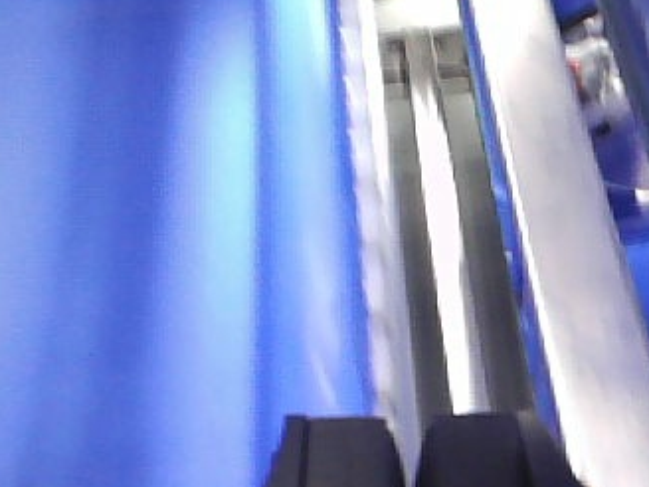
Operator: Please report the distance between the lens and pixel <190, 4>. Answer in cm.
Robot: 46.5 cm.
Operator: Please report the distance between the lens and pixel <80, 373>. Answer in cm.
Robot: 36.6 cm.
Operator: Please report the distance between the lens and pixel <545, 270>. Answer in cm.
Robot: 35.4 cm.
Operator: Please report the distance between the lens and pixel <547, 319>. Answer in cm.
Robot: 34.0 cm.
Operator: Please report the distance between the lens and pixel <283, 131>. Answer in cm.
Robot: 21.6 cm.
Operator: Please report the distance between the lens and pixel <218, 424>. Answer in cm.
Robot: 35.0 cm.
